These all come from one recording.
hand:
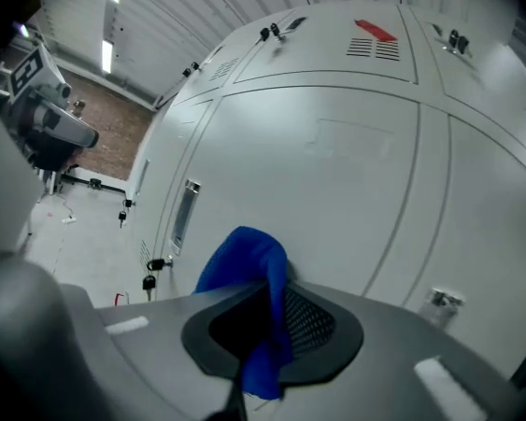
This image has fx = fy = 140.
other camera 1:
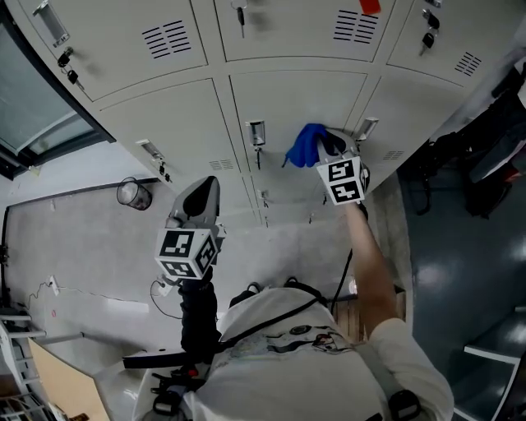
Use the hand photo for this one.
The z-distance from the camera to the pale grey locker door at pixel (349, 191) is four inches.
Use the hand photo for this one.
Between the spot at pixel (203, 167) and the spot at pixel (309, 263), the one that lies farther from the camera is the spot at pixel (203, 167).
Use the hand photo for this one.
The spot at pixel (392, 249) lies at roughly three inches from the camera.
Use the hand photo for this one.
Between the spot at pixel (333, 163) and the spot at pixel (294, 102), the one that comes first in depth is the spot at pixel (333, 163).
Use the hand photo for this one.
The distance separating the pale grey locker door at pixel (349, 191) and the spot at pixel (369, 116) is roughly three inches.
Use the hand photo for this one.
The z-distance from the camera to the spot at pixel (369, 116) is three inches.
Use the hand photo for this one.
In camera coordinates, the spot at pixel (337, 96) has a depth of four inches.
